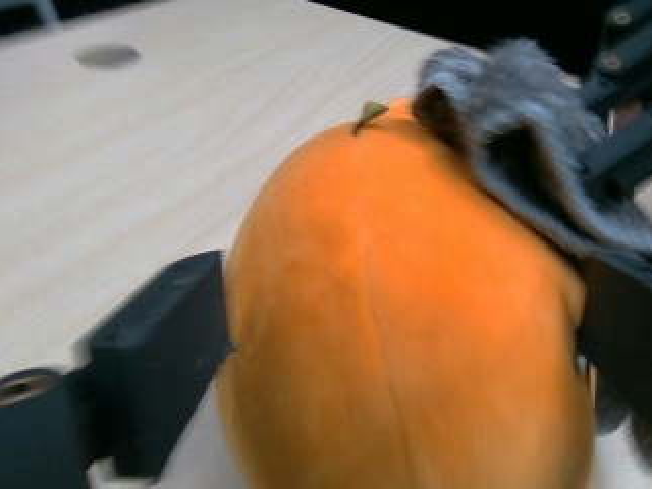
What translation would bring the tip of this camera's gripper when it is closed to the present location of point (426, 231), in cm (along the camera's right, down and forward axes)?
(0.5, -1.1, -0.8)

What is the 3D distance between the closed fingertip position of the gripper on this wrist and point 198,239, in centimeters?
15.8

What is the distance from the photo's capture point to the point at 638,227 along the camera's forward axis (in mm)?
111

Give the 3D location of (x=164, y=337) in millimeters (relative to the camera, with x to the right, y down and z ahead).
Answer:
(-25, 14, 70)

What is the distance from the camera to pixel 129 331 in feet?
0.218

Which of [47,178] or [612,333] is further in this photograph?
[47,178]

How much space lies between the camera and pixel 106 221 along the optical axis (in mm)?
253

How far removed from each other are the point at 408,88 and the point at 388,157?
0.960 feet

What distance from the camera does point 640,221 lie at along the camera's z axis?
0.381 ft

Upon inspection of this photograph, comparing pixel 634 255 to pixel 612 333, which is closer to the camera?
pixel 612 333

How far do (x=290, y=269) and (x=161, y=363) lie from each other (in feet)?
0.112

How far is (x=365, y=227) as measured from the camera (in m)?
0.106

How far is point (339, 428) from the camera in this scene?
0.082 meters

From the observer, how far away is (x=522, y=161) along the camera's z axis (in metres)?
0.111

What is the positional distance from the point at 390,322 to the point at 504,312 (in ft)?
0.083

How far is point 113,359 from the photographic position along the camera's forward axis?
0.205ft

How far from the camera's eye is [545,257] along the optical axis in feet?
0.336

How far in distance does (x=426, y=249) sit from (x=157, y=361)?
0.201 ft

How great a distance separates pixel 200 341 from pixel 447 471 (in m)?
0.055

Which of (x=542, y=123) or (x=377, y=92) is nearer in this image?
(x=542, y=123)

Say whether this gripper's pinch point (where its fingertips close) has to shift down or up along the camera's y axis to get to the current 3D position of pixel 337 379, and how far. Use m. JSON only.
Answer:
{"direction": "down", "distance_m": 0.018}

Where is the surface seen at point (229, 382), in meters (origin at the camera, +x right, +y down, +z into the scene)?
(-0.021, 0.030, 0.100)

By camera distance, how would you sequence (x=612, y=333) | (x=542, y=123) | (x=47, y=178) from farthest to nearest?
(x=47, y=178), (x=542, y=123), (x=612, y=333)

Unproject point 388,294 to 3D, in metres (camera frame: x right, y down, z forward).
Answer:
(0.014, 0.011, 0.096)

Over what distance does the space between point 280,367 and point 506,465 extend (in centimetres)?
5.1

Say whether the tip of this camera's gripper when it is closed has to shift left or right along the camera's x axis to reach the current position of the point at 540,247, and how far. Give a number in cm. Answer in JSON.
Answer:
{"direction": "right", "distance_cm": 3.3}

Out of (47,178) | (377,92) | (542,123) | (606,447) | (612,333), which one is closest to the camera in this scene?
(612,333)
